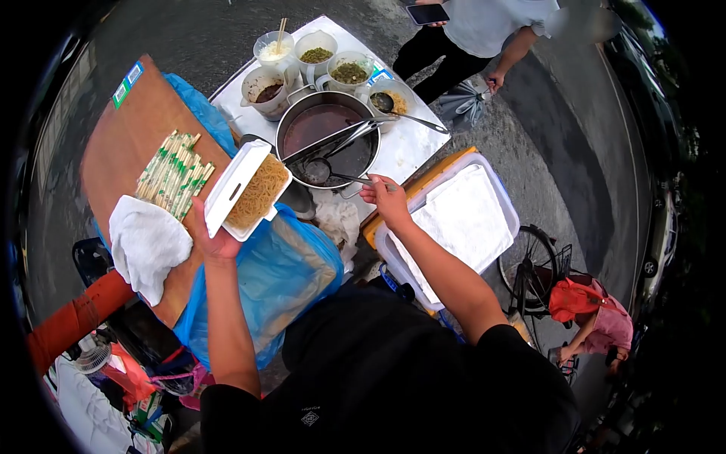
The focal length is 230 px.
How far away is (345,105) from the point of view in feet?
2.27

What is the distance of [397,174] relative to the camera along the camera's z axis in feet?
2.71

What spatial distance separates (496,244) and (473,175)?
0.26 m

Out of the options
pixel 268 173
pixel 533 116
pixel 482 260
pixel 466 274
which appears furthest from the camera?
pixel 533 116

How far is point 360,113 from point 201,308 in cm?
75.4

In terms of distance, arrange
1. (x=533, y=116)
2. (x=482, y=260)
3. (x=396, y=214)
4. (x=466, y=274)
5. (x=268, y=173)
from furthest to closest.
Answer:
(x=533, y=116) > (x=482, y=260) > (x=396, y=214) > (x=466, y=274) > (x=268, y=173)

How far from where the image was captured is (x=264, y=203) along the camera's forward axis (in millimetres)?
367

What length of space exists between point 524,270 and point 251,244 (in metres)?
1.72

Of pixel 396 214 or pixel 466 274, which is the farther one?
pixel 396 214

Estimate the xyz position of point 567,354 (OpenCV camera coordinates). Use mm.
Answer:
(1183, 716, 845)

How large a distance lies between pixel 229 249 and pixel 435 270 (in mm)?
401

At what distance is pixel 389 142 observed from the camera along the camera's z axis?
0.80 m

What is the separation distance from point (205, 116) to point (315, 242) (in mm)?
422

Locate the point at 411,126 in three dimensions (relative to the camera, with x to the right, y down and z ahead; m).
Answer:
(0.168, -0.403, 0.807)

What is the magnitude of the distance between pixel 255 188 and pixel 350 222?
0.46 m

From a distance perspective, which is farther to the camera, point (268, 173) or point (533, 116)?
point (533, 116)

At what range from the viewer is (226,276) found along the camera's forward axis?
37.3cm

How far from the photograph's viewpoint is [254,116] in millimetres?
692

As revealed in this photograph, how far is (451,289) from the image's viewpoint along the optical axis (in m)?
0.43

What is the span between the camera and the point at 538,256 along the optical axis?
5.927 ft

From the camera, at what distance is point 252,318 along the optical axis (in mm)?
532

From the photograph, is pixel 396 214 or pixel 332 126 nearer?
pixel 396 214

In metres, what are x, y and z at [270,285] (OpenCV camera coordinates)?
(-0.243, 0.131, 0.543)
